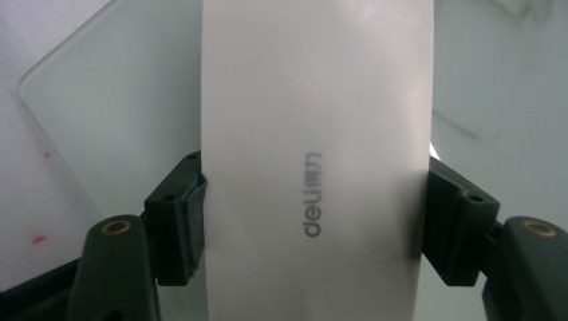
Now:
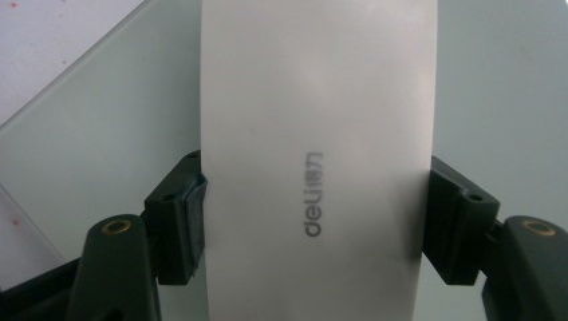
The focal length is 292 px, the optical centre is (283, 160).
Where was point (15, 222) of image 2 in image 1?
[44, 154]
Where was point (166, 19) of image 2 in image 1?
out of view
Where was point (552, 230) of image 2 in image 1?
on the gripper
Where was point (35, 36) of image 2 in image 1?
out of view
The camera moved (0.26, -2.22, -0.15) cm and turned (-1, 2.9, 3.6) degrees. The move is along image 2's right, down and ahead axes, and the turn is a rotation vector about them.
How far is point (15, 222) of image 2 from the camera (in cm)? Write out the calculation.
Match in image 1: (44, 154)
Lens distortion: small
Without the rotation = (44, 154) rotated by (1, -2.9, -3.6) degrees = (18, 165)
Shift in y = 165 - 222 = -57 px
Pixels from centre = 165 - 160 = 5 px
Depth = (focal length * move down - pixels from centre * move ahead) / shift = (292 * (-2.22) - 5 * (-0.15)) / (-57) = (-648.24 - (-0.75)) / (-57) = -647.49 / (-57) = 11.4 cm
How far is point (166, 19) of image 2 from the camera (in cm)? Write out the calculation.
Match in image 1: out of view, so can't triangulate
Estimated depth ≈ 10.0 cm
